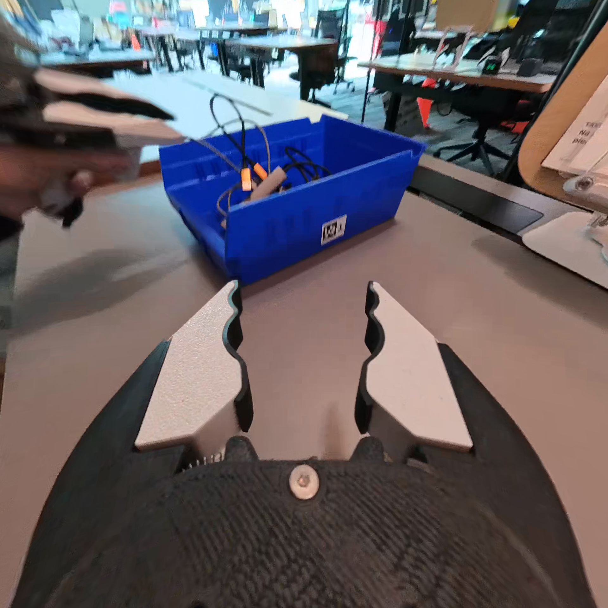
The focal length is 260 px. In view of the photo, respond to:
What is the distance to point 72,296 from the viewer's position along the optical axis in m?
0.293

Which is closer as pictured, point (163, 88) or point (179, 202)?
point (179, 202)

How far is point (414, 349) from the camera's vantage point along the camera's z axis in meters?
0.086

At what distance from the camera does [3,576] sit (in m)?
0.146

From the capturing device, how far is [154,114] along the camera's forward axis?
254 mm

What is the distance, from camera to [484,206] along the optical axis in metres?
0.423

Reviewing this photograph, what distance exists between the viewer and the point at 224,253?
0.257m

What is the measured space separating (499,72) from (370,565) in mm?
2014

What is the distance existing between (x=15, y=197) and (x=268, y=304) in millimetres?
246

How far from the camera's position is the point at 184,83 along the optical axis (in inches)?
43.58

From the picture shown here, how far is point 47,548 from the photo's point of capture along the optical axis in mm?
44

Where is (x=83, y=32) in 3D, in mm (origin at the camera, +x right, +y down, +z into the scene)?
(-2023, -2488, 2340)

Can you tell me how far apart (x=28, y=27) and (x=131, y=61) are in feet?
7.867

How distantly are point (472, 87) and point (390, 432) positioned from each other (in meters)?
2.027

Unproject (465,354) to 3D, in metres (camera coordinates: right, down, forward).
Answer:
(0.153, 0.047, 0.241)

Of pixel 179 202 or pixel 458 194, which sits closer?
pixel 179 202

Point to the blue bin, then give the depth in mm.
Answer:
(329, 210), 296 mm

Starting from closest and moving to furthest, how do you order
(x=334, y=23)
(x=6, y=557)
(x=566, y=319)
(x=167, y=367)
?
(x=167, y=367) → (x=6, y=557) → (x=566, y=319) → (x=334, y=23)
